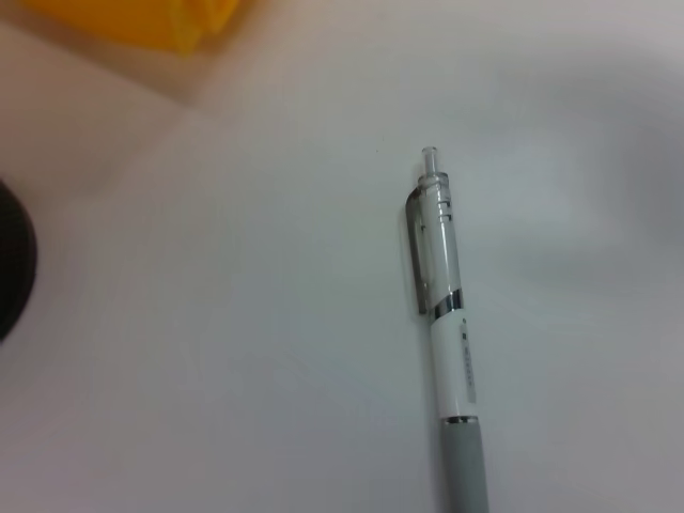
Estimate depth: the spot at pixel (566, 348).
It's 21.5 centimeters away.
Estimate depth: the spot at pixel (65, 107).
It's 24.0 centimeters away.
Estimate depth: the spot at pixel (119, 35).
It's 23.3 centimeters away.
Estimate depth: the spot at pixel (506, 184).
It's 23.5 centimeters away.
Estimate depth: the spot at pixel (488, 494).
It's 19.9 centimeters away.
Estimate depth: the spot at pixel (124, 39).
It's 23.4 centimeters away.
